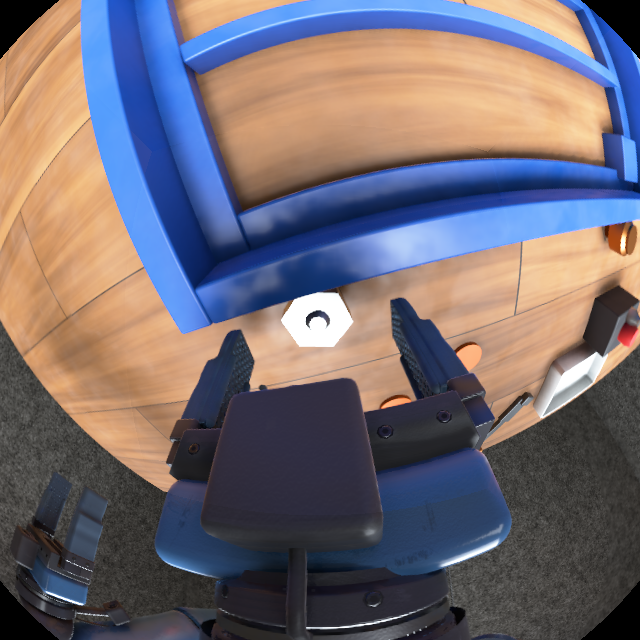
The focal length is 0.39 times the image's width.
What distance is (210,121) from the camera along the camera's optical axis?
0.352 ft

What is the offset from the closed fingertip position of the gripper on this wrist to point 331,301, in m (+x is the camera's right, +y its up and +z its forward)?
(0.008, 0.019, -0.013)

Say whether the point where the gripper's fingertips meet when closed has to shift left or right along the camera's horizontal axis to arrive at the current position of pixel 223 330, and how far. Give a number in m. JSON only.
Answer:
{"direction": "left", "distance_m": 0.075}

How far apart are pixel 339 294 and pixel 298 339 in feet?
0.129

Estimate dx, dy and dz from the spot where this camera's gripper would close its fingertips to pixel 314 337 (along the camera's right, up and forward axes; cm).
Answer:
(-0.2, -0.3, 0.1)

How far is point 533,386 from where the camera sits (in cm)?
25.9

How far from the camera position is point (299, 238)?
0.123m

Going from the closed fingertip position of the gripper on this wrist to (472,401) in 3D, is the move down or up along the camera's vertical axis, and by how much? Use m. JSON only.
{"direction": "down", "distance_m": 0.021}

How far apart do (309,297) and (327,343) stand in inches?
1.39

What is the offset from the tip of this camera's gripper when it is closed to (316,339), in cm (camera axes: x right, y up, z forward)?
(-0.1, -0.4, 0.1)

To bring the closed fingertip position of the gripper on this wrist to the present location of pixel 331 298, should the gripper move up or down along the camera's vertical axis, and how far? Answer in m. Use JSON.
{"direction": "up", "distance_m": 0.021}

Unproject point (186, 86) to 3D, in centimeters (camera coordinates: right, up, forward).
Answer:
(-7.5, 13.0, 8.0)

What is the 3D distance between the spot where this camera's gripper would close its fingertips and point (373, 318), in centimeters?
5.1

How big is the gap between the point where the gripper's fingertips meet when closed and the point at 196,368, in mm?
128

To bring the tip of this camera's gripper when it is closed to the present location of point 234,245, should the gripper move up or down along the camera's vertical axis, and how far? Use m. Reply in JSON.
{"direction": "up", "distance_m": 0.051}

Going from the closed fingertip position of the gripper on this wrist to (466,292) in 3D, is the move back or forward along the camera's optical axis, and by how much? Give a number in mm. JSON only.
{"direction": "forward", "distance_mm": 19}

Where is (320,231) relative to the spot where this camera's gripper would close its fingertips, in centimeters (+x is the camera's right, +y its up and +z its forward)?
(0.2, 5.4, -3.5)

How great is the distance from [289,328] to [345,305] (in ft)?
0.123

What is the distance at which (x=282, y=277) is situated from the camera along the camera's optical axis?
108mm

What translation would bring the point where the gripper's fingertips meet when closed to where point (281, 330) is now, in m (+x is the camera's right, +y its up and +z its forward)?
(-0.028, 0.000, 0.030)
